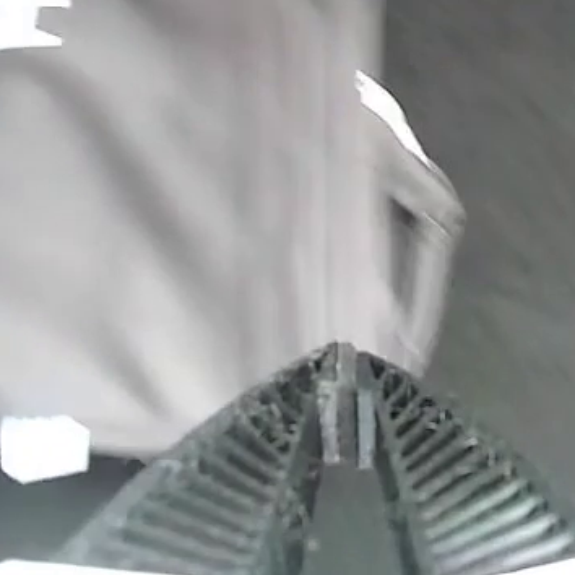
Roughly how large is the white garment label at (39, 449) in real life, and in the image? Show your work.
Real size ≈ 2.6 cm
Edge pixels: (0, 451), (90, 448)
Apparent size = √((90 − 0)² + (451 − 448)²) = 90 px
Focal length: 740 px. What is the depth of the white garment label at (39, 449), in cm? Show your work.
Distance = focal length × real size / apparent size = 740 × 2.6 / 90 = 21.4 cm
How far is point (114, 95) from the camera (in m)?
0.211
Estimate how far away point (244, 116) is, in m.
0.214
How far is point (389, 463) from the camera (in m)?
0.101
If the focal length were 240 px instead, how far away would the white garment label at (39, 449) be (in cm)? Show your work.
Distance = focal length × real size / apparent size = 240 × 2.6 / 90 = 6.9 cm
